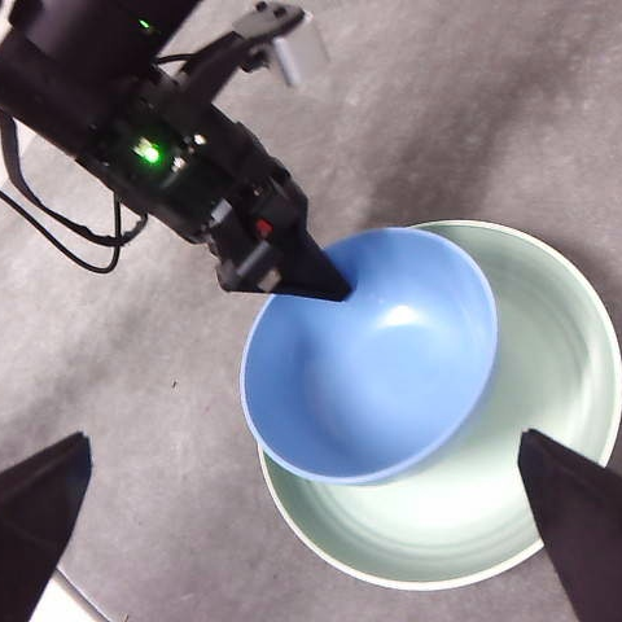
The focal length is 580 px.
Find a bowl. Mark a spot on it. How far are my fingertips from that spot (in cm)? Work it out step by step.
Where the fingertips would meet: pixel (309, 449), depth ≈ 12.3 cm
Bowl: pixel (379, 357), depth ≈ 33.8 cm
Ahead = object depth - fingertip depth = 33.8 - 12.3 = 21.5 cm
Right of the fingertips ≈ 4.2 cm
Down from the fingertips ≈ -0.2 cm
Straight-line distance = √(ahead² + right² + down²) = √(21.5² + 4.2² + (-0.2)²) = 21.9 cm
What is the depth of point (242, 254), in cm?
28.4
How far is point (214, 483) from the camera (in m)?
0.382
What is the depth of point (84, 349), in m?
0.522
